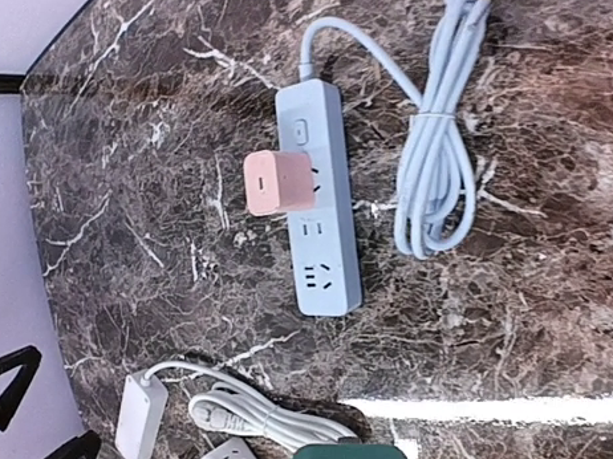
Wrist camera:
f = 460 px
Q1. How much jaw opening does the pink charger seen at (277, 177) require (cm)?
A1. Approximately 4.8 centimetres.

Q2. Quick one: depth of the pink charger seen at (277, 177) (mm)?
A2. Approximately 281 millimetres.

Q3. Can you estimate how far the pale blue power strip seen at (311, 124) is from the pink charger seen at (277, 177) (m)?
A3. Approximately 0.056 metres.

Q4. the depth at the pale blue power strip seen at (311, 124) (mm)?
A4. Approximately 307 millimetres.

